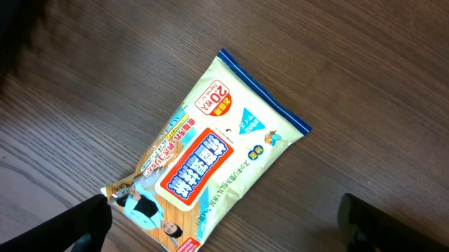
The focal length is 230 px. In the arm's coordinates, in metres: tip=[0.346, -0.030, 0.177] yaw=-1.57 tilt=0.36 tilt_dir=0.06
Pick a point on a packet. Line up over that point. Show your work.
Packet: at (229, 130)
Going straight down, the gripper lands at: (225, 142)
Gap right in the image ~ 0.005 m
Gap up in the image ~ 0.014 m
Image right, in the arm's axes = (cos(yaw), sin(yaw)) = (cos(-1.57), sin(-1.57)) = (0.001, -1.000)
Image up, in the arm's axes = (-sin(yaw), cos(yaw)) = (1.000, 0.001)
Move = gap right * image right + gap up * image up = 0.005 * (0.001, -1.000) + 0.014 * (1.000, 0.001) = (0.014, -0.005) m
New position = tip + move = (0.346, -0.030) + (0.014, -0.005) = (0.360, -0.035) m
Distance to move = sqrt(0.014**2 + (-0.005)**2) = 0.015 m
Lined up before the move (within 0.02 m)? 0.015 < 0.02, so yes
